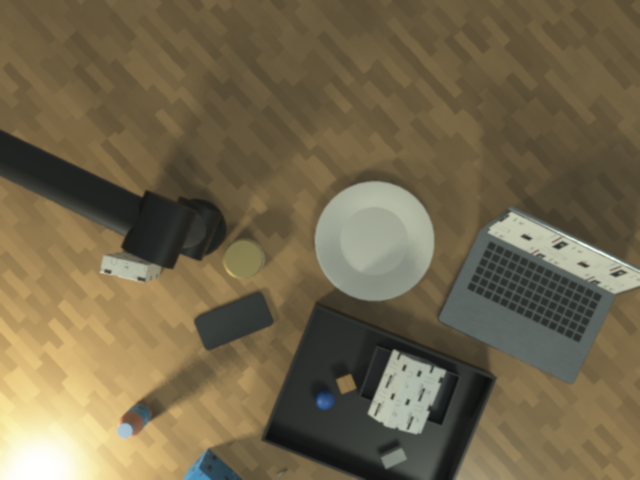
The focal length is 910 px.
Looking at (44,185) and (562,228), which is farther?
(562,228)

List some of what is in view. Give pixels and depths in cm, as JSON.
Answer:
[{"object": "box", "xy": [406, 392], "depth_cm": 182.4}, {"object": "phone", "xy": [233, 321], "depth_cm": 191.4}]

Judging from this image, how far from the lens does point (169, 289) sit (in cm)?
192.1

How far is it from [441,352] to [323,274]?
29.8 centimetres

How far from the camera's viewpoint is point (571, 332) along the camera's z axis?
1.910 m

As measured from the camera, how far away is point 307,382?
1.922m

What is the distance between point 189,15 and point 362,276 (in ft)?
2.164

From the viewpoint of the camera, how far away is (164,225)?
4.726 feet

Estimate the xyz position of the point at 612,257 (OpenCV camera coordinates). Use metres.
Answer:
(0.554, 0.033, 1.718)

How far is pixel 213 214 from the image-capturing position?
70.20 inches

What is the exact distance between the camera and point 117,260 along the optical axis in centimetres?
175.9

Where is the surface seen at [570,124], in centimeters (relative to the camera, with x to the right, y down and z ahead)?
(52.9, -24.4, 191.3)

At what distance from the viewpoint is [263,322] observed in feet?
6.280

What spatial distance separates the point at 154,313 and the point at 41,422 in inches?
13.19

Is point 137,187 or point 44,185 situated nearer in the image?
point 44,185

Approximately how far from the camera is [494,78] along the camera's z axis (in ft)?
6.268

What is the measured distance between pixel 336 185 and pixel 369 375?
0.408 m
